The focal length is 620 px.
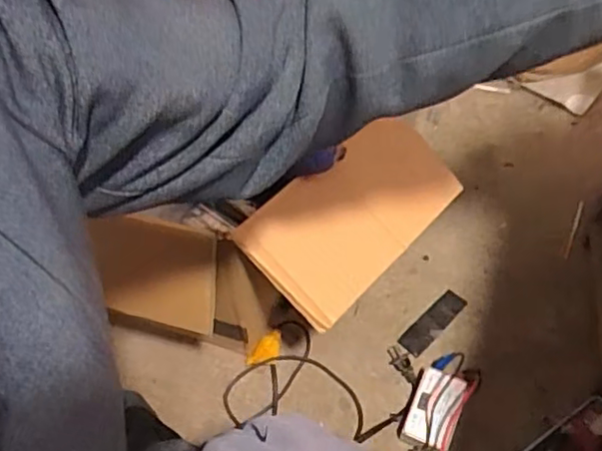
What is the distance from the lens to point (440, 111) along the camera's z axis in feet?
3.574

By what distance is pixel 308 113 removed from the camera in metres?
0.333

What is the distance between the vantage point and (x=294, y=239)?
623mm

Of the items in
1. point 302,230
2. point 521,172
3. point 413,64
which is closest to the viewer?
point 413,64

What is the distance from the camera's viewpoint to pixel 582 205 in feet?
3.114

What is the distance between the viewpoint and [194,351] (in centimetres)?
84.9

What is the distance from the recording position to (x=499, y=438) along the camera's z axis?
79.0 cm

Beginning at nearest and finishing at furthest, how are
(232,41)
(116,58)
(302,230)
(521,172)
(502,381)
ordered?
(116,58) → (232,41) → (302,230) → (502,381) → (521,172)

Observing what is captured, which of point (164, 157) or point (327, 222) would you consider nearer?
point (164, 157)

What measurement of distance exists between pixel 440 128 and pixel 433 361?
0.444 m

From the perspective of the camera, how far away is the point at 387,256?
2.130 feet

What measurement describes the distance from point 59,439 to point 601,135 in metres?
1.017

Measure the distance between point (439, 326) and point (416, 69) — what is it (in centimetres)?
57.8

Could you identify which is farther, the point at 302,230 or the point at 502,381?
the point at 502,381

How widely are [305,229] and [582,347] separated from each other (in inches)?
16.92

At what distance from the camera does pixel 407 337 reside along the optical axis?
2.773 ft

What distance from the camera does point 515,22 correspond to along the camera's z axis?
0.311 m

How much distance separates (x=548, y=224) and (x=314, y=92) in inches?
28.06

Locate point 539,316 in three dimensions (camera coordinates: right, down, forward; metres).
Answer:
(0.325, 0.125, 0.843)

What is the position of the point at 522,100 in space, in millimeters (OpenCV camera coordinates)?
(389, -220, 1086)

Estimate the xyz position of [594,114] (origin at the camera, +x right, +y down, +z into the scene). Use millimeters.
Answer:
(508, -193, 1070)

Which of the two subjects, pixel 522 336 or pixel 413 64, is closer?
pixel 413 64

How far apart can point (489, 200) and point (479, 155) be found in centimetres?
9.1
